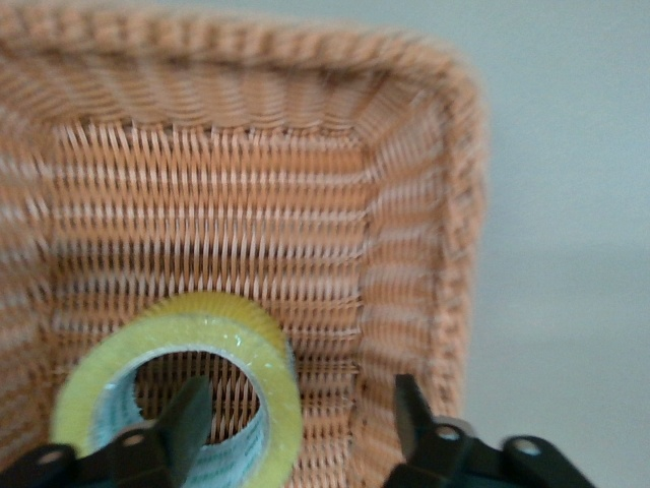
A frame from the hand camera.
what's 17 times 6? 102
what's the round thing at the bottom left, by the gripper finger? a roll of yellowish tape
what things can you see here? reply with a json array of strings ["wicker basket", "roll of tape", "black gripper fingers", "pale surface"]
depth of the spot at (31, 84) about 17.8 centimeters
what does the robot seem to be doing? picking up or placing a roll of tape in a basket
